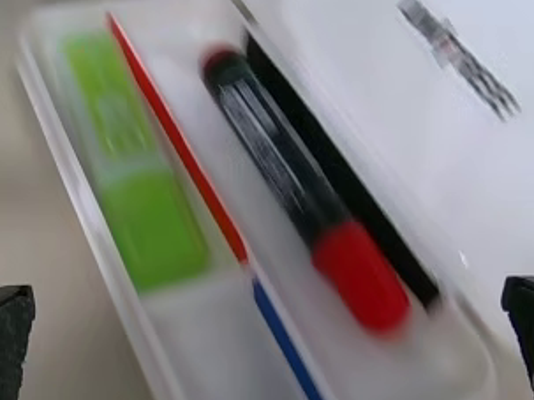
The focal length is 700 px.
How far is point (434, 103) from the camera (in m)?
0.243
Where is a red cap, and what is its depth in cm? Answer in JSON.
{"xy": [344, 254], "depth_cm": 21.0}
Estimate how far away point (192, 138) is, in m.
0.261
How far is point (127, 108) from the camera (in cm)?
24.2
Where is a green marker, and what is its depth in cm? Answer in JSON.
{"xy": [145, 207], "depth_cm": 21.5}
